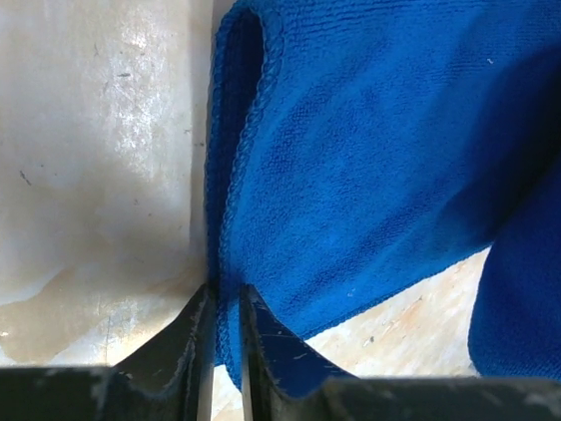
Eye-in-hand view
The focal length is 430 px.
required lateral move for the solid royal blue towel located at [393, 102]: Right.
